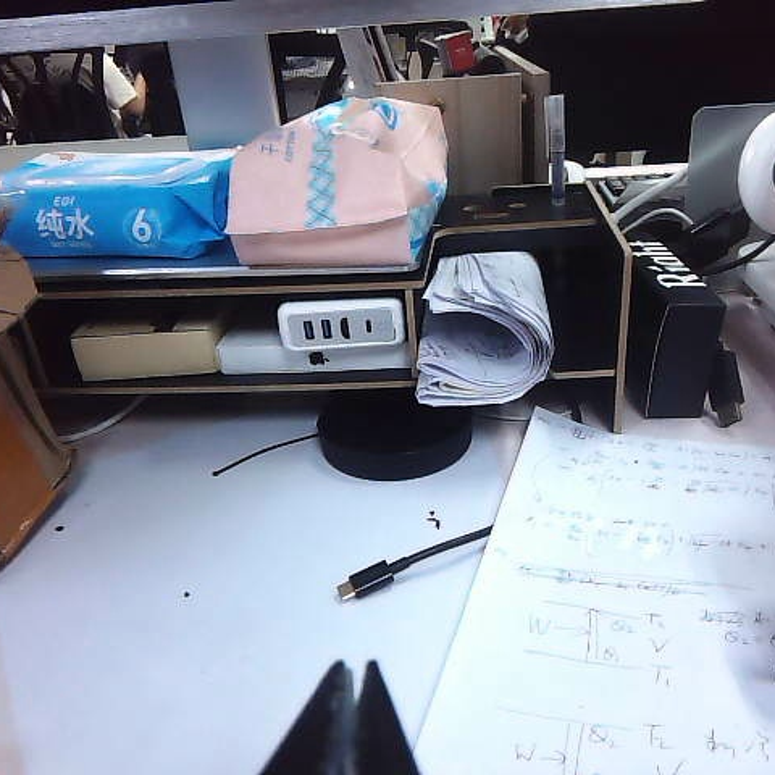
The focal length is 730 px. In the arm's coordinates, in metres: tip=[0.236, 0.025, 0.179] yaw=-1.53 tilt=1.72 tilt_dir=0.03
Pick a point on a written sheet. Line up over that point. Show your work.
Written sheet: at (662, 614)
Spot straight below the gripper: below the picture
Gap right in the picture ≈ 0.100 m
Gap up in the picture ≈ 0.190 m
Picture right, in the arm's axes = (cos(yaw), sin(yaw)) = (cos(-1.53), sin(-1.53)) = (0.041, -0.999)
Picture up, in the arm's axes = (-sin(yaw), cos(yaw)) = (0.999, 0.041)
Move = gap right × picture right + gap up × picture up = 0.100 × (0.041, -0.999) + 0.190 × (0.999, 0.041) = (0.194, -0.092) m
New position = tip + move = (0.236, 0.025) + (0.194, -0.092) = (0.430, -0.067) m
Distance to move = √(0.194² + (-0.092)²) = 0.215 m
Lined up to begin with (within 0.02 m)? 0.215 ≥ 0.02, so no
